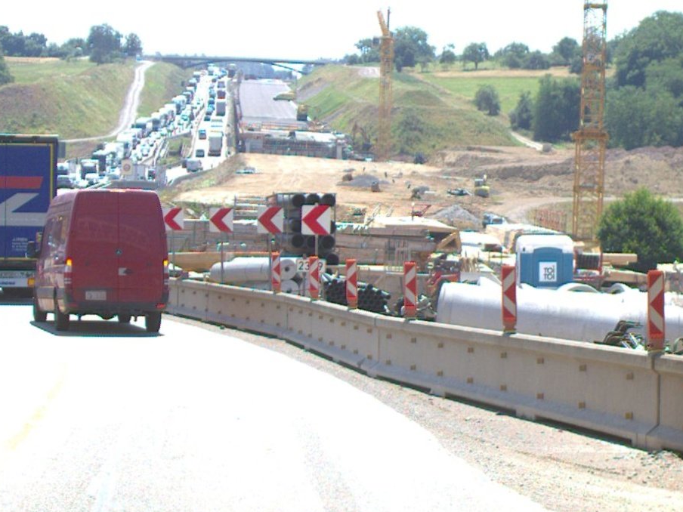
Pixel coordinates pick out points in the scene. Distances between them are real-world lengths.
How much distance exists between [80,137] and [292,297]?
17.7 metres

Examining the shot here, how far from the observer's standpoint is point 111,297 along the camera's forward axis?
4639 centimetres

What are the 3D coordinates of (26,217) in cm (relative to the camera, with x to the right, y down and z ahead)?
(-766, -93, 6287)

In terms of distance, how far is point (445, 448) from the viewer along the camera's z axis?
71.2ft

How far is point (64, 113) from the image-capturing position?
6286cm

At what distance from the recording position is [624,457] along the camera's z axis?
69.1ft

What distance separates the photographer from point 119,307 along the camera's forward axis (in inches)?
1835

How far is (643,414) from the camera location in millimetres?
22486

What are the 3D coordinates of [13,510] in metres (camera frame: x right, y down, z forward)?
(-2.05, 1.58, 16.09)

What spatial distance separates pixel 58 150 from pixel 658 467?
44.1m

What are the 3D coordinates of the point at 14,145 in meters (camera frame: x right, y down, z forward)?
(-7.91, -2.66, 62.57)

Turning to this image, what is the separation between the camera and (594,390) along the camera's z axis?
24376mm

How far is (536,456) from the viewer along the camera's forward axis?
21.0m

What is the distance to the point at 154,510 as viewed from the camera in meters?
16.2

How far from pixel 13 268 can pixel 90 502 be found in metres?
46.6
